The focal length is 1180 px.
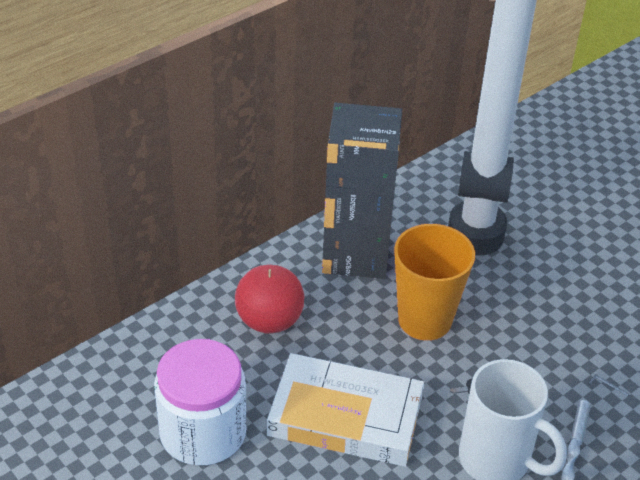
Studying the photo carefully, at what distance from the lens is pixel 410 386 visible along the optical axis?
3.996 feet

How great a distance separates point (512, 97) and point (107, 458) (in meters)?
0.563

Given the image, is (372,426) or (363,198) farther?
(363,198)

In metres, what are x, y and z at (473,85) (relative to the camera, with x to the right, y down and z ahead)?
(0.263, -0.265, 2.016)

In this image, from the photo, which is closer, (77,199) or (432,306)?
(432,306)

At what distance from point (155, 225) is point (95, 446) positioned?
53.6 centimetres

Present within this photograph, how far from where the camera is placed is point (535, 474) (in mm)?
1179

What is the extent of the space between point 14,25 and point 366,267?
6.803ft

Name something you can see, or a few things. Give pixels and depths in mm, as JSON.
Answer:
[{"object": "jar", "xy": [201, 402], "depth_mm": 1104}, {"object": "box", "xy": [360, 189], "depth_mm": 1270}]

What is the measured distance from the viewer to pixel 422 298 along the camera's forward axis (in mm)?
1242

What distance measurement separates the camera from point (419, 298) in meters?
1.244

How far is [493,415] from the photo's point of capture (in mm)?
1095

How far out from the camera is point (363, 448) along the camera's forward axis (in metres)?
1.176

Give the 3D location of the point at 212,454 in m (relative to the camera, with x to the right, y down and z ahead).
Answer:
(-0.106, 0.211, 1.158)

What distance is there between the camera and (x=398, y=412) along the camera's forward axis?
1194 mm

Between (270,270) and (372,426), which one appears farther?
(270,270)

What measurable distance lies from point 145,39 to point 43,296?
1629 mm

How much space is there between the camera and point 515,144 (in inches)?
60.88
